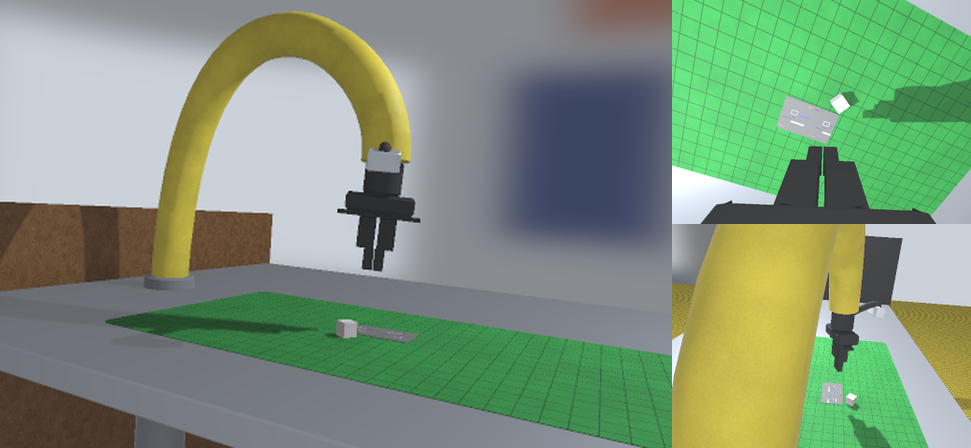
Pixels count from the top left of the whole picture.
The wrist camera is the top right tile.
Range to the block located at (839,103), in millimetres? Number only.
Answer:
196
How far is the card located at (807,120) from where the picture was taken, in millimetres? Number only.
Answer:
222
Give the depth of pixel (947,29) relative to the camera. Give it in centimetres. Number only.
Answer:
19.0
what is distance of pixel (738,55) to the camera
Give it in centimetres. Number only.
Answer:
19.2
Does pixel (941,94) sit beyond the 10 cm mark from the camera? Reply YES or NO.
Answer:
YES
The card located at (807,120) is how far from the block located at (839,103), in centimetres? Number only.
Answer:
6.0
